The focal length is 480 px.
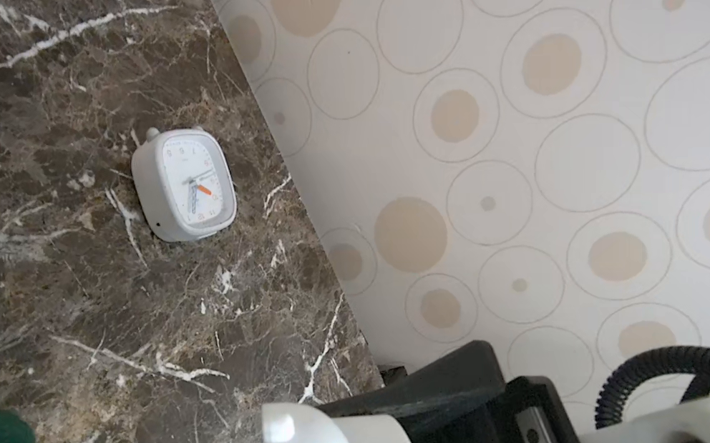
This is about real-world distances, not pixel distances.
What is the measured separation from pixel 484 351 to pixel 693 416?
68mm

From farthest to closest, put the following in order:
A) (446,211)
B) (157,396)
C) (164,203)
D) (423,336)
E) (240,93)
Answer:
(423,336) > (446,211) > (240,93) > (164,203) > (157,396)

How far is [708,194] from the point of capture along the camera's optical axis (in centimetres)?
57.8

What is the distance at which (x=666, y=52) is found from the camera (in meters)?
0.563

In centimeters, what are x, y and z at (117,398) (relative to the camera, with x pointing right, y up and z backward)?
(-18.4, -12.7, -33.6)

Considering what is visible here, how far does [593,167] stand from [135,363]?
0.536m

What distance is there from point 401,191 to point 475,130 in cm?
11.8

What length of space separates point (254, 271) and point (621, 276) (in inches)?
17.43

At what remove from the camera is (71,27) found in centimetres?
43.0

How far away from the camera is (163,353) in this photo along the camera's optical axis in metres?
0.387

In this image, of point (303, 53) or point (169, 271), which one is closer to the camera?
point (169, 271)

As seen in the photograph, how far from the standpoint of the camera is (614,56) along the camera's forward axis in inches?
22.79

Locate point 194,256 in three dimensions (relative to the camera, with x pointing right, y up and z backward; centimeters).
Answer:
(-16.1, -3.3, -46.0)

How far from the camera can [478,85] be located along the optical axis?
24.79 inches

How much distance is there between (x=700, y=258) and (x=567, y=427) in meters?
0.514

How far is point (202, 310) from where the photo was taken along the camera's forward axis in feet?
1.449

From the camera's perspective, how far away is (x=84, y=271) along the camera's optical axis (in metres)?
0.352

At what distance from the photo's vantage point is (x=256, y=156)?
1.996 ft

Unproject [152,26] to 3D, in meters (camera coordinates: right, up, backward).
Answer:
(-0.220, 0.193, -0.525)

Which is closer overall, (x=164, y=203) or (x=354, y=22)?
(x=164, y=203)

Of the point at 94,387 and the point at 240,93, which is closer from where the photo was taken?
the point at 94,387

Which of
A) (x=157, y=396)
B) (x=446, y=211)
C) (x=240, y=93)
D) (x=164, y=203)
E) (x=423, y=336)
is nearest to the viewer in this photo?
(x=157, y=396)

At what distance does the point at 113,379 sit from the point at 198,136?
223 mm
